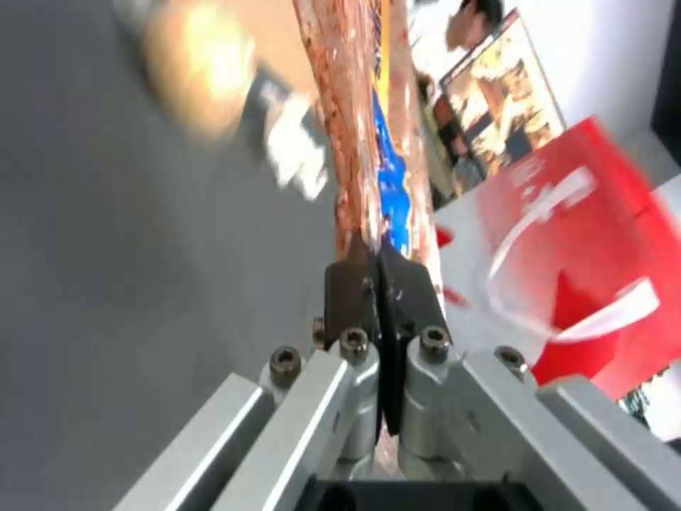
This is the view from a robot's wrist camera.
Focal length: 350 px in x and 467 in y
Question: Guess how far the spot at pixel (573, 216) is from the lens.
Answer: 36.5 cm

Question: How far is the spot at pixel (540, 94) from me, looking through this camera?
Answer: 146.6 cm

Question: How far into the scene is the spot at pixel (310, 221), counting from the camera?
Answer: 40.9 cm

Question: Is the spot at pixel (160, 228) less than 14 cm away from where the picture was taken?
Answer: no

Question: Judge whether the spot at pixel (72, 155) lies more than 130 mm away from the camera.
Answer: yes

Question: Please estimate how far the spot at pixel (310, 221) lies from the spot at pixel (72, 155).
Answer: 24.0 cm

